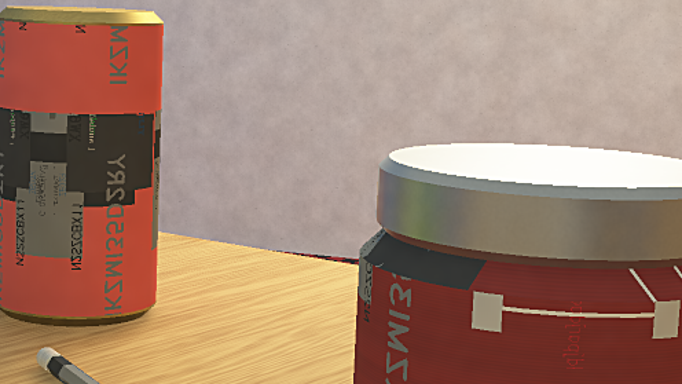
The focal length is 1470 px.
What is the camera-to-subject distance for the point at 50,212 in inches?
21.94

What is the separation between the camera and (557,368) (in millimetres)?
266

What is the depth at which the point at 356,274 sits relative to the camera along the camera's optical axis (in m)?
0.696

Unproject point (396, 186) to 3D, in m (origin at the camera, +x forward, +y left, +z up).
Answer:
(0.285, -0.011, 0.001)

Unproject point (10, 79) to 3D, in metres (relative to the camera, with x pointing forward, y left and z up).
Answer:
(0.558, 0.127, 0.043)

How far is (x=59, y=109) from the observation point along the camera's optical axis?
1.809ft

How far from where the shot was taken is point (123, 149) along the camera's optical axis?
562 millimetres

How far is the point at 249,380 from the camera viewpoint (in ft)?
1.657

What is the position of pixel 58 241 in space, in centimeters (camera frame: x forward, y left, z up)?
(55.9, 10.8, -1.9)

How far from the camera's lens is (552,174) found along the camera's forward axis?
0.282 meters

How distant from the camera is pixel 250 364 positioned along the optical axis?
527 millimetres

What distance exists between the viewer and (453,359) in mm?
272

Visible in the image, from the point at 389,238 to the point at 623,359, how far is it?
0.053m
